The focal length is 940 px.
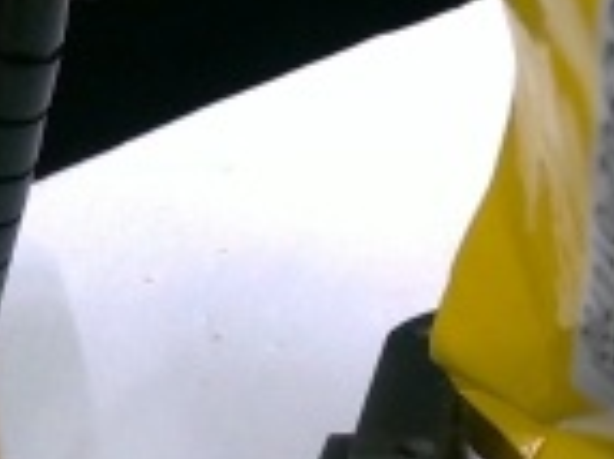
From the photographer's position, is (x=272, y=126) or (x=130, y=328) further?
(x=272, y=126)

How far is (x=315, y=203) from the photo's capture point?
336mm

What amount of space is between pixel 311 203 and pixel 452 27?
4.37 inches

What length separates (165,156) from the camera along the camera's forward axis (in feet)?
1.277

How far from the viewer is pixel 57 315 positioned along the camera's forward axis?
13.27 inches

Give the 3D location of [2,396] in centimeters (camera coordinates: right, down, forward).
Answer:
(-9.3, 5.3, 31.5)

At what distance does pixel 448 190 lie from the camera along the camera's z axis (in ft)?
1.035

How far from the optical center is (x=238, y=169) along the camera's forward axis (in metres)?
0.367

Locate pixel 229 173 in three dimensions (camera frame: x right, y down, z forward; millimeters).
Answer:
(-26, -20, 367)

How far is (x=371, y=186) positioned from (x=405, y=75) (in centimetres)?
6.7

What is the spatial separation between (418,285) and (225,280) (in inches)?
2.69

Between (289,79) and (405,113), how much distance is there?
6.5 cm

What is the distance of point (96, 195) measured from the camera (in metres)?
0.384

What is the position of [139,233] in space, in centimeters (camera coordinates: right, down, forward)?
(-5.7, 0.3, 35.6)

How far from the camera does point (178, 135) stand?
39.8 cm

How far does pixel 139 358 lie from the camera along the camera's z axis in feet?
1.007

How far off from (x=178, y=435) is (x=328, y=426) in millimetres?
46

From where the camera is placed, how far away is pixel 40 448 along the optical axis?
0.961 feet

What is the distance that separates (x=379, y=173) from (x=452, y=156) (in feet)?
0.087
